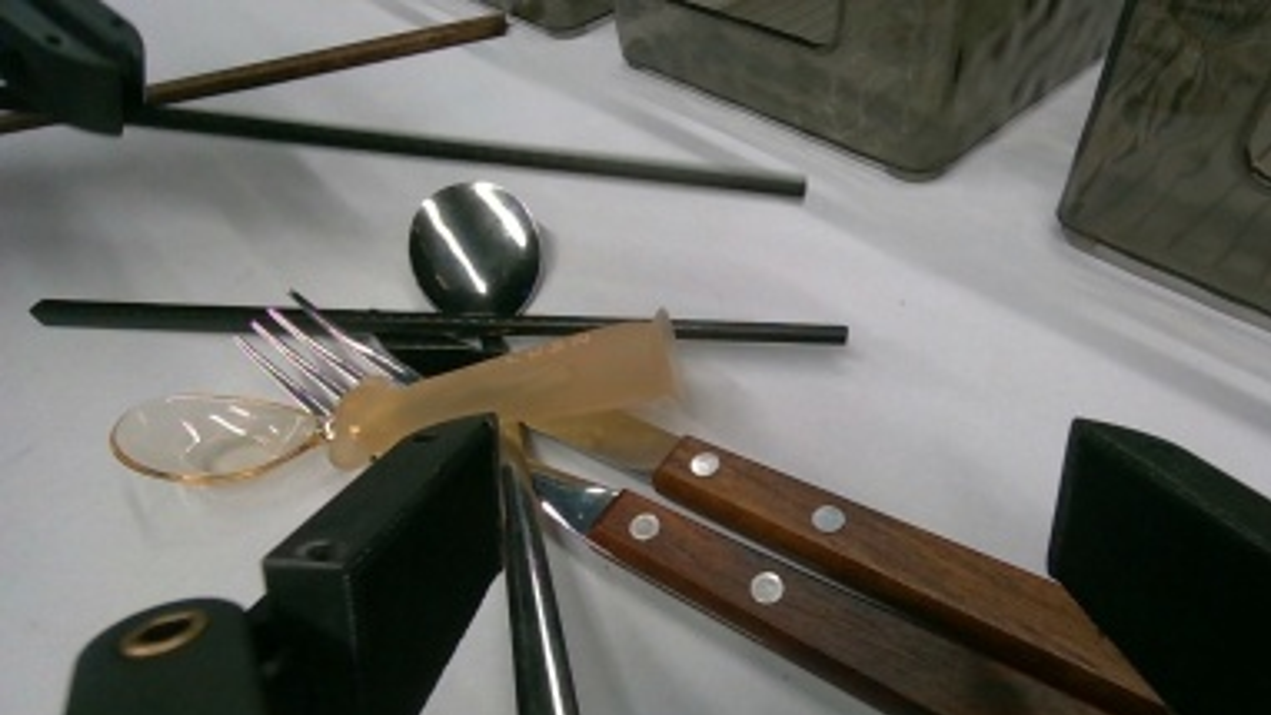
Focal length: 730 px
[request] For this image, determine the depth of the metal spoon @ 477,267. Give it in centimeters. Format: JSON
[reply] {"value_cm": 20.0}
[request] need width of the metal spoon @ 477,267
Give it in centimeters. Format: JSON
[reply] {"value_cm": 3.6}
